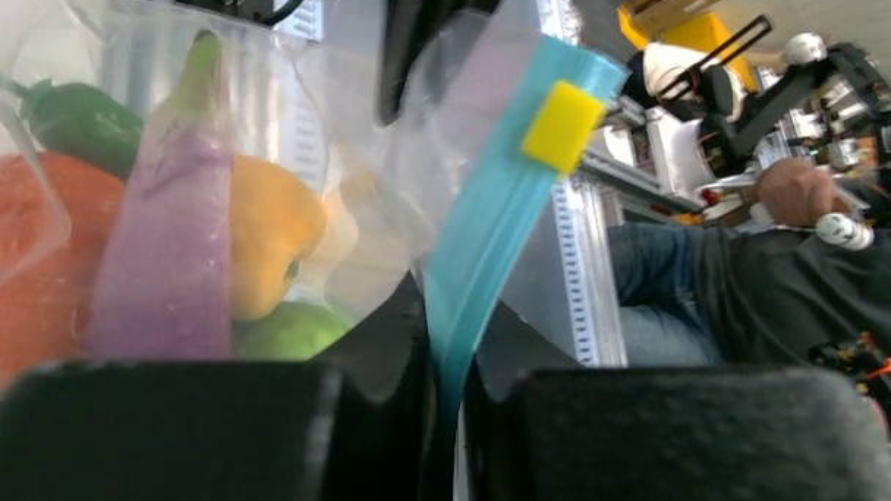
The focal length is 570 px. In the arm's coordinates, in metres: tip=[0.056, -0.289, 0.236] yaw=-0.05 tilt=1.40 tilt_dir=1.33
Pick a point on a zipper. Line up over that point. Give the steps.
Zipper: pixel (482, 235)
Spot straight below the gripper: (118, 358)
Error right in the image ≈ -0.038 m, ignoring height (the point only appears right of the landing spot because of the viewpoint)
Error up in the image ≈ -0.015 m, ignoring height (the point only appears above the landing spot because of the viewpoint)
Image right, in the arm's axes = (cos(yaw), sin(yaw)) = (cos(-0.05), sin(-0.05)) = (0.999, -0.050)
Image up, in the arm's axes = (-sin(yaw), cos(yaw)) = (0.050, 0.999)
Move = error right · image right + error up · image up = -0.038 · (0.999, -0.050) + (-0.015) · (0.050, 0.999) = (-0.039, -0.013) m
Target = tip + move = (0.056, -0.289) + (-0.039, -0.013) = (0.017, -0.302) m
Length of the move = √((-0.039)² + (-0.013)²) = 0.041 m
Lined up to begin with (within 0.02 m)? 0.041 ≥ 0.02, so no
